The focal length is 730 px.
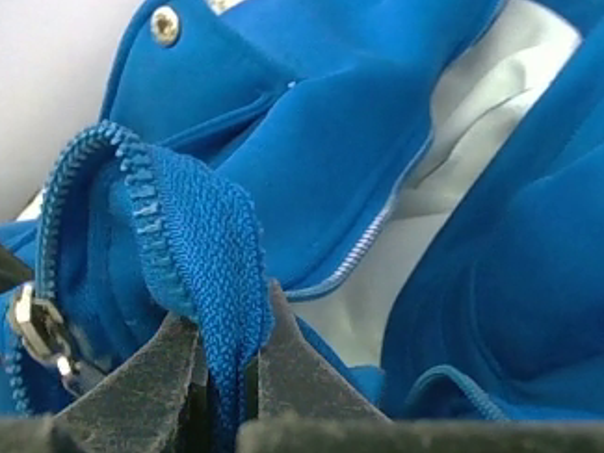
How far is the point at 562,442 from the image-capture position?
3.4 cm

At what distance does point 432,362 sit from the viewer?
1.019 feet

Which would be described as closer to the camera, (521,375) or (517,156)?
(521,375)

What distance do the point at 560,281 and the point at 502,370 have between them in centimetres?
5.2

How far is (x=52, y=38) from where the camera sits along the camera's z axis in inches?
26.63

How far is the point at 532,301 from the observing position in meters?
0.266

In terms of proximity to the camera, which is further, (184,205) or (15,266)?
(15,266)

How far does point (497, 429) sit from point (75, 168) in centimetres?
10.2

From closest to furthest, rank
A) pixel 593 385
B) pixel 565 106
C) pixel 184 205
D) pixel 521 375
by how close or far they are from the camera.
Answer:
pixel 184 205 < pixel 593 385 < pixel 521 375 < pixel 565 106

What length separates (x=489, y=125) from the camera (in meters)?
0.350

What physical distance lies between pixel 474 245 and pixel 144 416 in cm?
27.1

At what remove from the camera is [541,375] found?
10.92 inches

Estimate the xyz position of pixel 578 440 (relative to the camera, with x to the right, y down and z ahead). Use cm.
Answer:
(1.2, 1.0, 3.4)

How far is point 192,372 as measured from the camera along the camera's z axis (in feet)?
0.317

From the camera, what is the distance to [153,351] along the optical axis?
103 mm

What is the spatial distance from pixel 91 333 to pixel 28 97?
610 mm

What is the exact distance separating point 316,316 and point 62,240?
26.2 cm

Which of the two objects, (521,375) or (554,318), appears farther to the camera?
(521,375)

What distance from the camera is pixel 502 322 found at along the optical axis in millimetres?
280

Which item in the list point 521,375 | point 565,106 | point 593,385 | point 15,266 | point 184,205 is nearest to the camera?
point 184,205

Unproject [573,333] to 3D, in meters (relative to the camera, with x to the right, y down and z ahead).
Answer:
(0.094, 0.037, 0.256)

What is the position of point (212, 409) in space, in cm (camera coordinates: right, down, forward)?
(-1.2, 2.5, 9.9)
